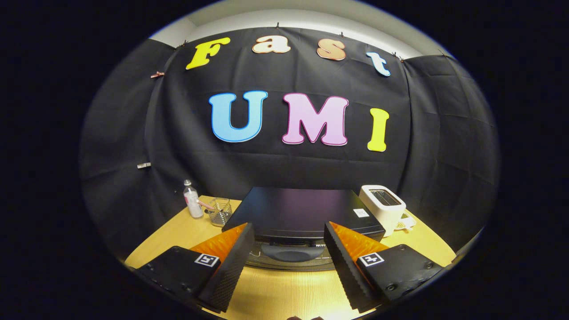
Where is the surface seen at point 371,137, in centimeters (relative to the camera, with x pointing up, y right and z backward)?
(20.1, 50.7, -77.6)

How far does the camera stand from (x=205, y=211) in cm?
54.3

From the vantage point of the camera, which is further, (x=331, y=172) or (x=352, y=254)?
(x=331, y=172)

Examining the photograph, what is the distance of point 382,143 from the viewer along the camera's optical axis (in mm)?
791

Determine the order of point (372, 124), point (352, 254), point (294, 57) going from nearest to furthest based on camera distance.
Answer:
1. point (352, 254)
2. point (294, 57)
3. point (372, 124)

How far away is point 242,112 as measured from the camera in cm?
68.3

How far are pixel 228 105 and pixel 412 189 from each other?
140.3cm

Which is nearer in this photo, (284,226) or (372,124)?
(284,226)

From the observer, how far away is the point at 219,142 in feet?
2.320

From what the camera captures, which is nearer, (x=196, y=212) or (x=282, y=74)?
(x=196, y=212)

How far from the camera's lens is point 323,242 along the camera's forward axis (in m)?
0.220

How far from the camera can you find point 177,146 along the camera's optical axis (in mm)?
642

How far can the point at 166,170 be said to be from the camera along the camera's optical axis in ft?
2.109

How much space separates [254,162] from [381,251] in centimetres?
72.9

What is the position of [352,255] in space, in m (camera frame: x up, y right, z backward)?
(-0.070, 0.044, -0.074)

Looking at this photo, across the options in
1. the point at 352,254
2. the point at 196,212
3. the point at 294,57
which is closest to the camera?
the point at 352,254

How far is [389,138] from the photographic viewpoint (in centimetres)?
78.8

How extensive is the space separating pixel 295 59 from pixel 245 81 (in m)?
0.331

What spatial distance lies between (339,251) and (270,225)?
19.6 cm

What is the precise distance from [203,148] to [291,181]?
20.67 inches

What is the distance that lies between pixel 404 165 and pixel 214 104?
1.346 metres

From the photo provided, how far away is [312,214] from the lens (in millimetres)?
297

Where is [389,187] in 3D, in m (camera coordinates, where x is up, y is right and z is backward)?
(-0.183, 0.745, -0.877)
